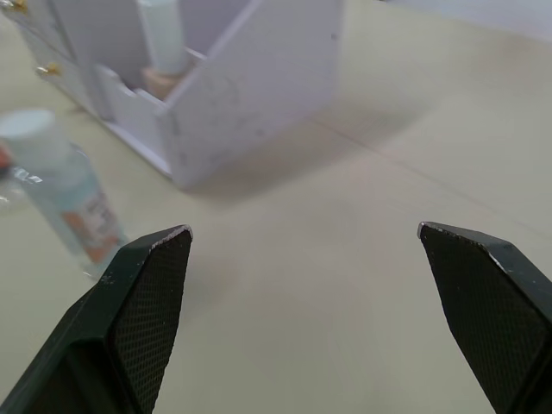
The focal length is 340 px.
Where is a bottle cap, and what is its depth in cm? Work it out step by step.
Pixel: (35, 140)
Edge pixels: (18, 110), (50, 168)
Size in pixels = √((50 - 18)² + (168 - 110)²) = 66 px
Real size ≈ 2.9 cm
Distance = focal length × real size / size in pixels = 340 × 2.9 / 66 = 14.9 cm
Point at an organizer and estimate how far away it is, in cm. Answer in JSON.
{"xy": [217, 127], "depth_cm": 24.6}
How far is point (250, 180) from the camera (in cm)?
27.2
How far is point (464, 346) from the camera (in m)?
0.08
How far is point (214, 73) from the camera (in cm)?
21.9
